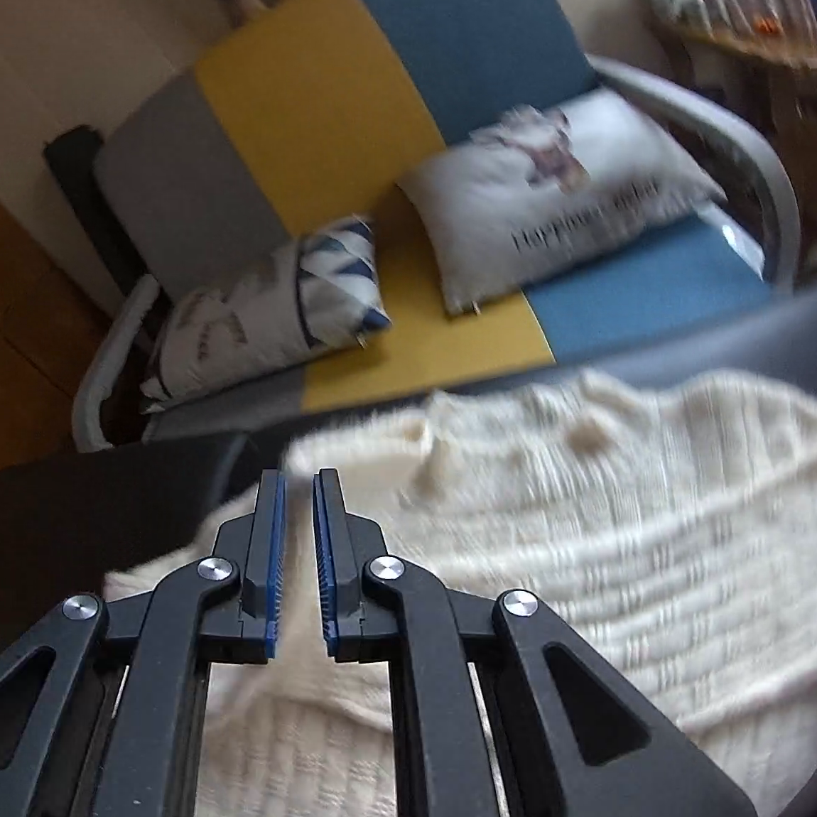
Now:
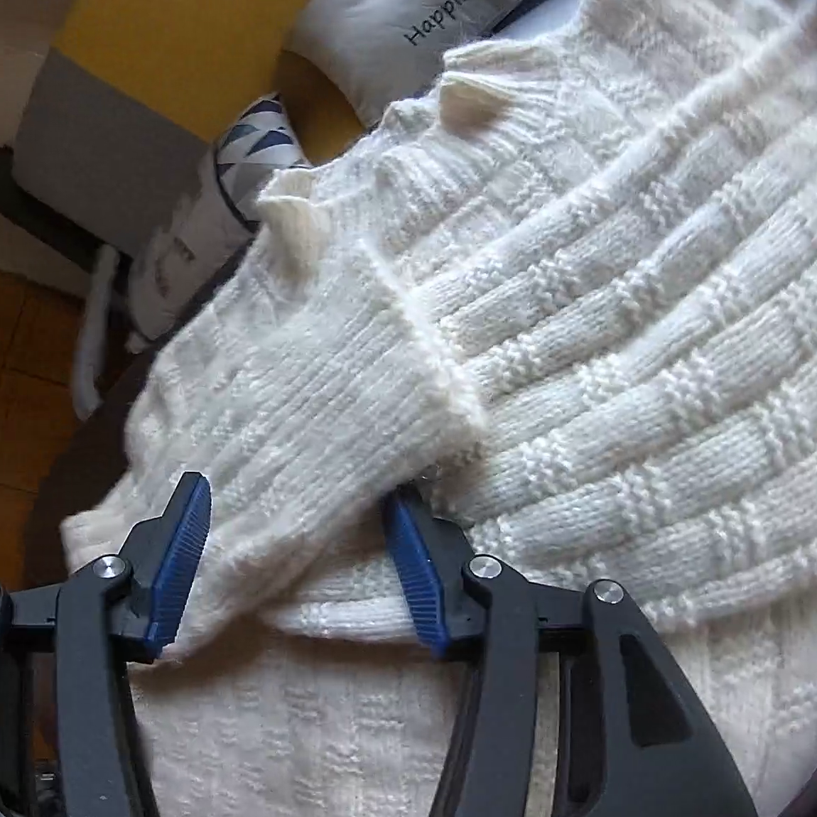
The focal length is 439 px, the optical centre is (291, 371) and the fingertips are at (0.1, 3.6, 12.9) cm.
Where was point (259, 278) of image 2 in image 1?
[395, 476]
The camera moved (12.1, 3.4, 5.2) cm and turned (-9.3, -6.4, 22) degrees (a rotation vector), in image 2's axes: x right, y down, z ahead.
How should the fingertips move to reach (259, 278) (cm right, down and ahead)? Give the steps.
Match in image 1: (395, 476)
Lens distortion: small
Without the rotation = (395, 476) rotated by (9.3, 6.4, -22) degrees = (464, 351)
Shift in x = 464 − 259 = 205 px
Pixels from centre = 464 − 291 = 173 px
Depth = (focal length × move right − pixels from centre × move ahead) / shift = (439 × 12.1 − 173 × 5.2) / 205 = (5311.9 − 899.6) / 205 = 4412.3 / 205 = 21.5 cm
Right of the camera = (x − centre x) × depth / focal length = (259 − 291) × 21.5 / 439 = -1.6 cm
Down from the camera = (y − centre y) × depth / focal length = (278 − 371) × 21.5 / 439 = -4.6 cm
Offset = (right, down, depth) − fingertips = (-1.6, -4.6, 21.5) − (0.1, 3.6, 12.9) = (-1.7, -8.2, 8.6) cm
Would closing now pinch that exact spot? no
